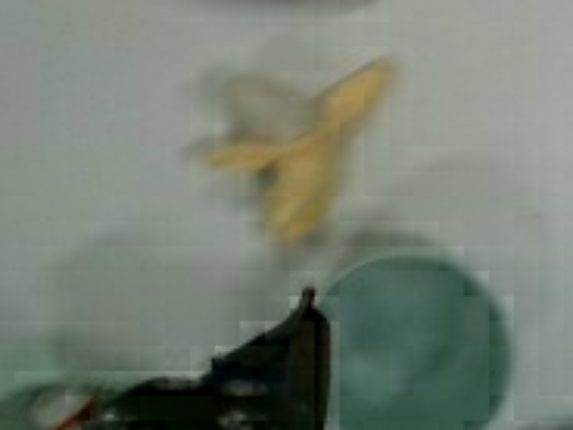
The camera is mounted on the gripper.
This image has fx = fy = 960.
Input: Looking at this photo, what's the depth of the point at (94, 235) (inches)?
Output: From the viewpoint of this photo, the point at (94, 235) is 22.9 in away.
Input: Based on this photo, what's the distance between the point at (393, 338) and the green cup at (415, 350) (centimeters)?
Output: The segment joining the point at (393, 338) and the green cup at (415, 350) has a length of 1.5 cm.
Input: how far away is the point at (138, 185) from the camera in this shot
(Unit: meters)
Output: The z-distance from the camera to the point at (138, 185) is 0.578 m.
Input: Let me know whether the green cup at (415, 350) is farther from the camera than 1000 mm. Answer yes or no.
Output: No
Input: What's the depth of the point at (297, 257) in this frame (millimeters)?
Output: Relative to the camera, the point at (297, 257) sits at a depth of 576 mm.
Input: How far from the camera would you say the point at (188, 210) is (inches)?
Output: Seen from the camera, the point at (188, 210) lies at a depth of 22.7 in.
